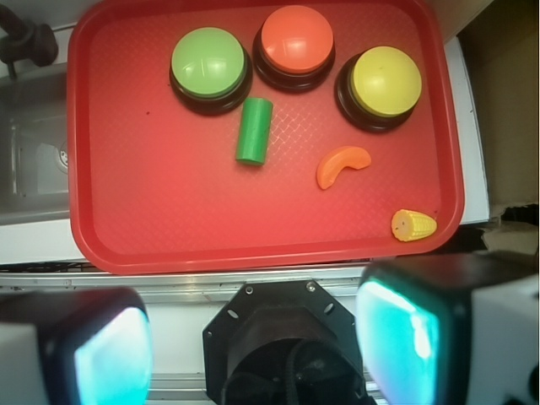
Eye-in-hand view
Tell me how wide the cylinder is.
3.0 centimeters
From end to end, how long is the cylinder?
6.5 centimeters
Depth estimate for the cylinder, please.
27.3 centimeters
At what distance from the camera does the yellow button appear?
26.6 centimeters
